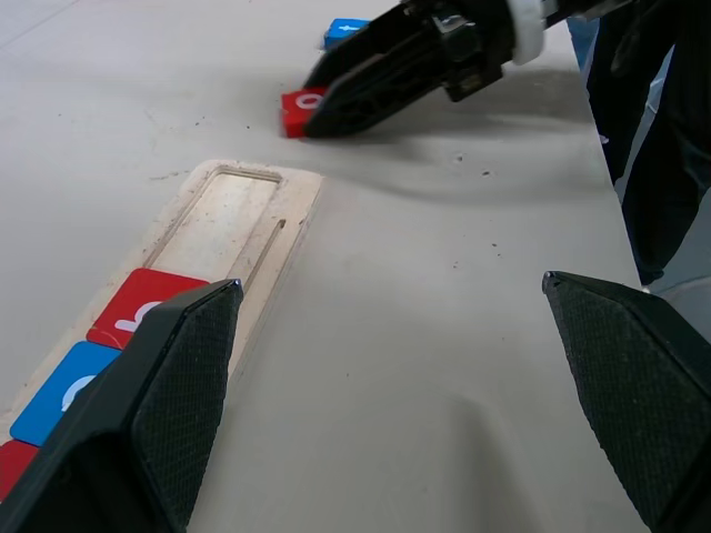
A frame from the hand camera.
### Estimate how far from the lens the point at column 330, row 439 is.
From where the picture was taken, the point at column 330, row 439 is about 12.5 cm away.

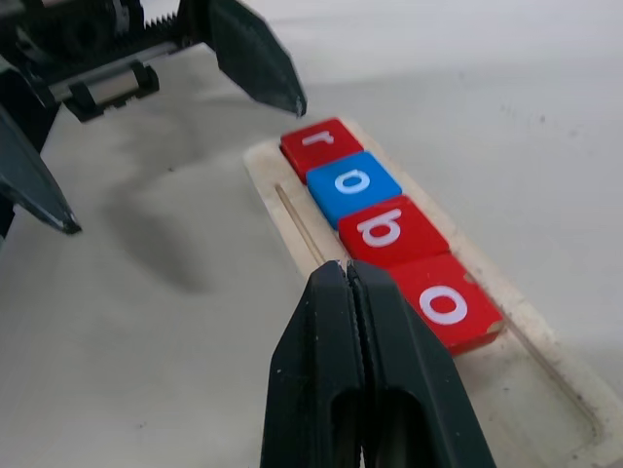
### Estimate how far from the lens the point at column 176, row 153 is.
From where the picture was taken, the point at column 176, row 153 is about 20.4 cm away.

